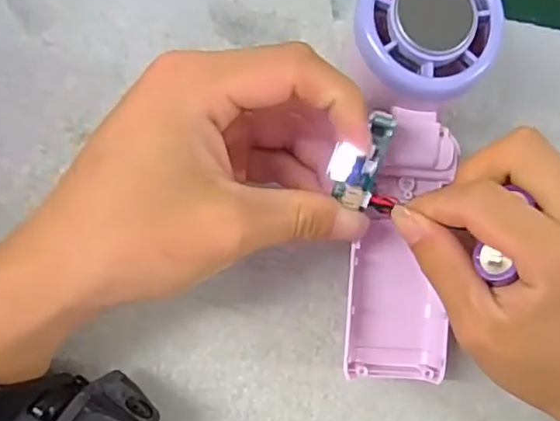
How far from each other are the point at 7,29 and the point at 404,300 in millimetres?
200

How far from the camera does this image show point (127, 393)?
22.8 cm

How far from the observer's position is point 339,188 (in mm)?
221

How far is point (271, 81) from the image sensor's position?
0.190 metres

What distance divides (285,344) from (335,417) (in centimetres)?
4.0

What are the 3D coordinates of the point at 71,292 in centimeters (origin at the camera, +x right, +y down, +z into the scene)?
(-6.4, 2.8, 19.4)

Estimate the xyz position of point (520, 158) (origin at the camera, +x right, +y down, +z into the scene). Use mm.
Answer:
(85, -18, 196)

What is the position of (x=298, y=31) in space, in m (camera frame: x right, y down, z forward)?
(0.011, -0.079, 0.276)

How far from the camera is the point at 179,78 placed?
191mm

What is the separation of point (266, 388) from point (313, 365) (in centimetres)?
2.3

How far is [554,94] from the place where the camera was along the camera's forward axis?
27.5 cm

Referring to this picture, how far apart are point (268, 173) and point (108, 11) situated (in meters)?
0.100

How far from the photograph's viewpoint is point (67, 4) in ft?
0.901

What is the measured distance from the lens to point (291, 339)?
257 millimetres

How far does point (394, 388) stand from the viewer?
0.252 meters

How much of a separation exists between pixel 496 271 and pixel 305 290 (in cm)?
9.2

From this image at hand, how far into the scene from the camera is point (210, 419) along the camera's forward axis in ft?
0.822

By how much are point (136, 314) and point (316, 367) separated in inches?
3.23
